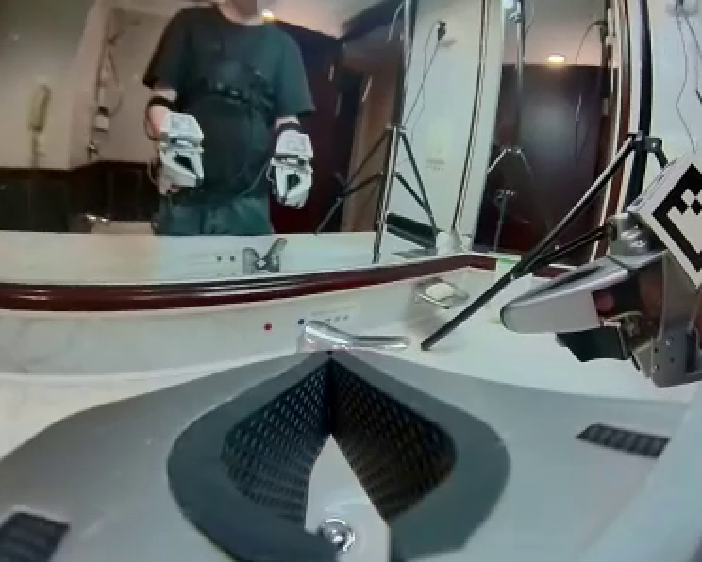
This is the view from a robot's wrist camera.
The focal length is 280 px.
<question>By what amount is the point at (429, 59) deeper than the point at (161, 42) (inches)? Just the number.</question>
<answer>14.3</answer>
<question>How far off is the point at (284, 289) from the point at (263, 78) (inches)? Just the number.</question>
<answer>28.5</answer>
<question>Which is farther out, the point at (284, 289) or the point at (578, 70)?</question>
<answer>point at (578, 70)</answer>
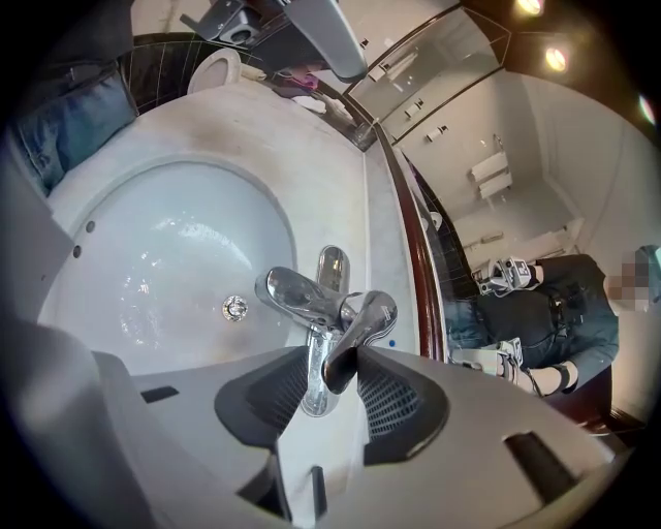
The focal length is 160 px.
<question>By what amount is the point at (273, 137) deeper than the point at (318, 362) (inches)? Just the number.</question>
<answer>4.0</answer>
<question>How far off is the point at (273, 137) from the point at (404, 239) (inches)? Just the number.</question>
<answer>15.0</answer>
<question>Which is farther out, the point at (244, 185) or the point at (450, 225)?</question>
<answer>point at (450, 225)</answer>
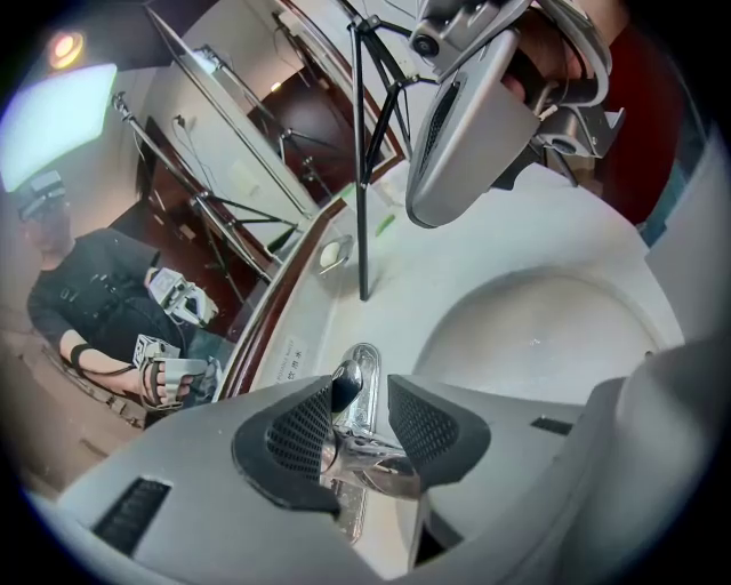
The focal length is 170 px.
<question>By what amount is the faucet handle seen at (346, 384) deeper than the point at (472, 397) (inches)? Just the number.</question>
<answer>1.6</answer>
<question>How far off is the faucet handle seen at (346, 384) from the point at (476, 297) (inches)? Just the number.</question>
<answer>8.2</answer>
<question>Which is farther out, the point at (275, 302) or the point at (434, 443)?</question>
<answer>point at (275, 302)</answer>
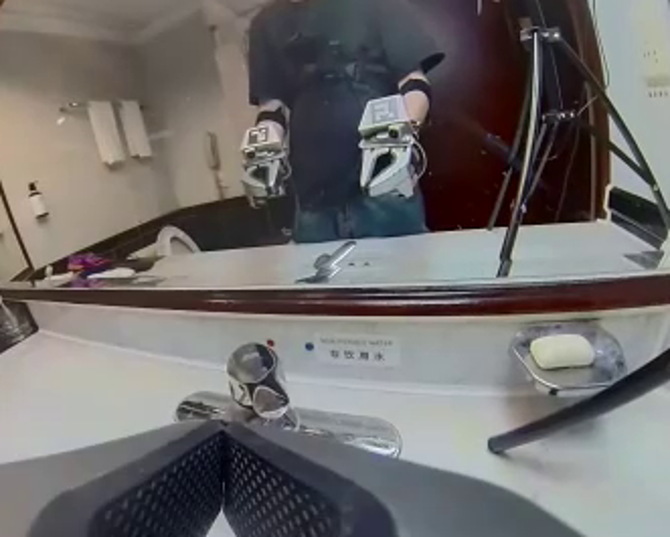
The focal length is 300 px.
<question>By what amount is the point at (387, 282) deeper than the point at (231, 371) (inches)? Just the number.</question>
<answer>2.7</answer>
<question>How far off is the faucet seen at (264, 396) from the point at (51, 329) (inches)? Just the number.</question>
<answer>27.4</answer>
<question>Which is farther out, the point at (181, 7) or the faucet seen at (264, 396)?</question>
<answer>point at (181, 7)</answer>
